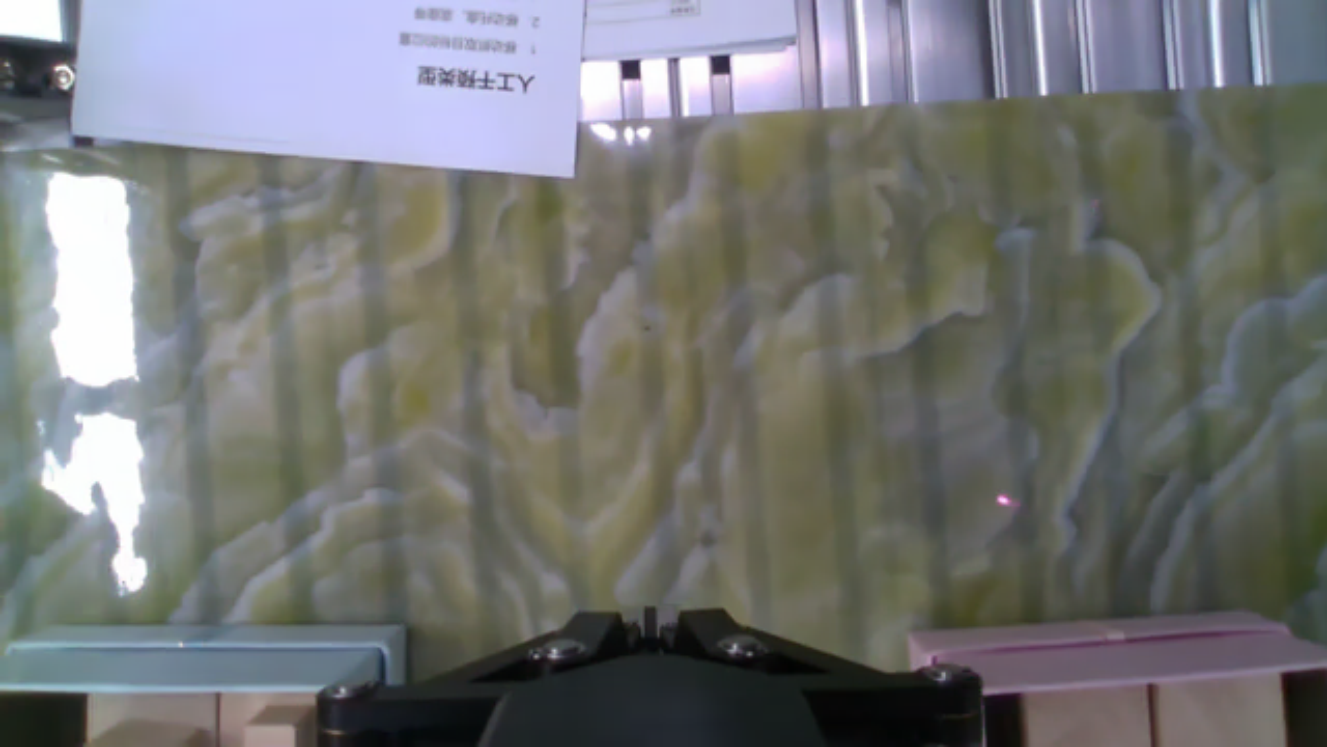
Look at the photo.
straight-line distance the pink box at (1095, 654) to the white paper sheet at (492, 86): 33.8 cm
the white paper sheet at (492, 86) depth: 40.2 cm
